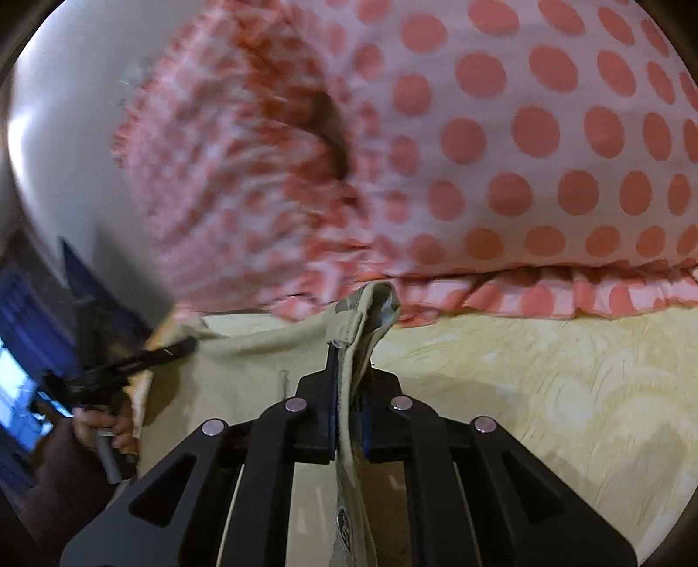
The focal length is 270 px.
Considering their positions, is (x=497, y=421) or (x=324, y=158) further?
(x=324, y=158)

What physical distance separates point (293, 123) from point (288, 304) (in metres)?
0.210

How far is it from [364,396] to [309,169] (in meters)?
0.261

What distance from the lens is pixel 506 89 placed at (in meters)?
0.095

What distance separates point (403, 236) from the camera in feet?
0.666

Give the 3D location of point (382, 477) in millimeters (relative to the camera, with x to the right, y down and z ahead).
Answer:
(21, 116, 131)

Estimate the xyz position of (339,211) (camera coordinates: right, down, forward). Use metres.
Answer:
(-0.010, -0.082, 0.294)

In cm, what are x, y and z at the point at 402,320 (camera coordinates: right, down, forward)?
(4.5, 3.0, 21.8)

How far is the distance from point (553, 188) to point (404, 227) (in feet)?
0.373

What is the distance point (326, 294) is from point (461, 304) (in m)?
0.128

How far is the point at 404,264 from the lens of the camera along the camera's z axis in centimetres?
22.1

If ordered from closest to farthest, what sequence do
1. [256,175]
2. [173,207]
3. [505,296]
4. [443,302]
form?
[505,296], [443,302], [256,175], [173,207]

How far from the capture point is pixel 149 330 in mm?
809

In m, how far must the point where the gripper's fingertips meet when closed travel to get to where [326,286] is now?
0.143

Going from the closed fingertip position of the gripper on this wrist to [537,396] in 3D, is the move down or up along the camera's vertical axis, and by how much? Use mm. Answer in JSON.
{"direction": "down", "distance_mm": 29}

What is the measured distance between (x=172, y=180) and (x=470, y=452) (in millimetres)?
427

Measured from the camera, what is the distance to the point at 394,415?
0.250 feet

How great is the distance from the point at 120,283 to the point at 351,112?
1.147m

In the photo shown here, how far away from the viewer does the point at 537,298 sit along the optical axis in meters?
0.158

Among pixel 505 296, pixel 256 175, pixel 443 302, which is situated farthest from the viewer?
pixel 256 175

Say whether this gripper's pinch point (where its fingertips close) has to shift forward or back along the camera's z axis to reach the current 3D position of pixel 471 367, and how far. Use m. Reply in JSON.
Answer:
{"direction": "forward", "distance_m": 0.029}

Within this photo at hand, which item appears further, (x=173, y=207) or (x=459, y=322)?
(x=173, y=207)

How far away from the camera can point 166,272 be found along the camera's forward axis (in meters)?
0.432

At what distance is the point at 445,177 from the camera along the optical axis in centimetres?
15.1

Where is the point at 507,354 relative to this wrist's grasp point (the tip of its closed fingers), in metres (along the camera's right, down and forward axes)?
(0.102, 0.009, 0.020)

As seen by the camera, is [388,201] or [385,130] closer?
[385,130]

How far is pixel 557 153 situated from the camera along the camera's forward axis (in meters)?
0.099
